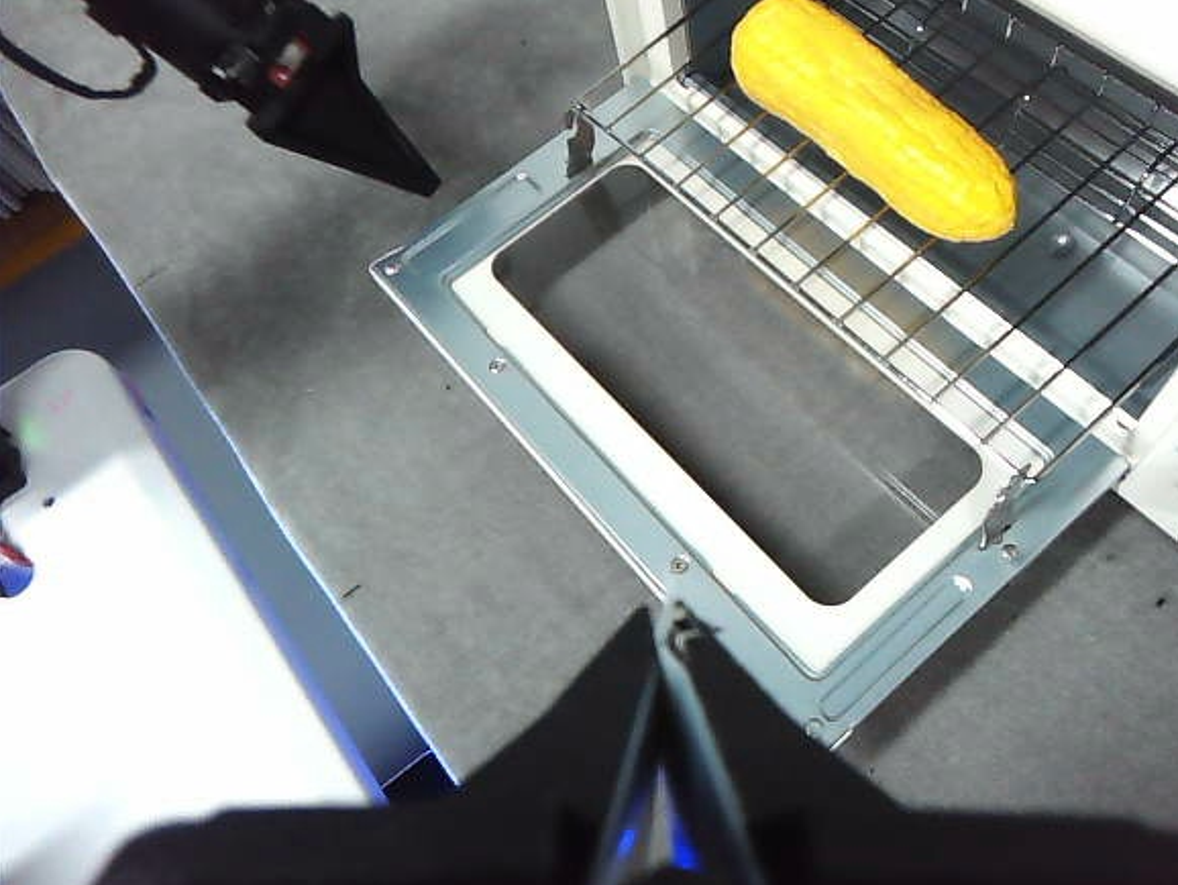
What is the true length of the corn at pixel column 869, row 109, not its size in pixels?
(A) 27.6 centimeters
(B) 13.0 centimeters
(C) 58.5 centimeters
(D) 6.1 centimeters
(B)
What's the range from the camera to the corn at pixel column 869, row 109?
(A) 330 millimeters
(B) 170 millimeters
(A)
